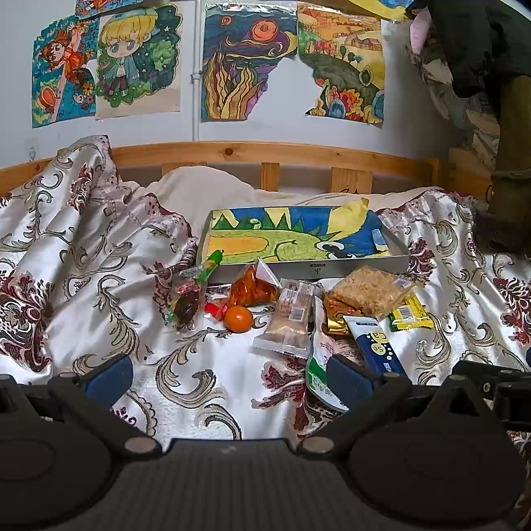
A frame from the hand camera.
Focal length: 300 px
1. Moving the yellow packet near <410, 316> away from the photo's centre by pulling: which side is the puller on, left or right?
right
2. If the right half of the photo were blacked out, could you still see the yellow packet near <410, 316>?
no
